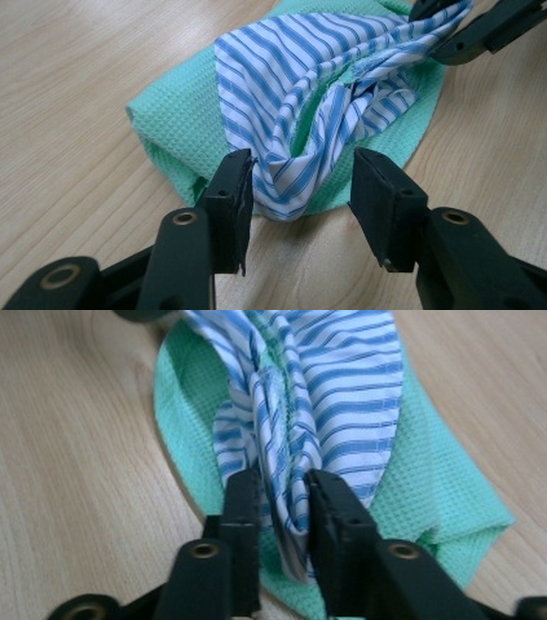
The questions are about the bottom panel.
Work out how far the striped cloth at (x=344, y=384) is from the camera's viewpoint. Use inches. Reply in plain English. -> I'd say 5.3in.
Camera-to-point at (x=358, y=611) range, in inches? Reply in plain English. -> 2.9in from the camera.
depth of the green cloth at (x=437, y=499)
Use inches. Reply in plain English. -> Maybe 5.7in.
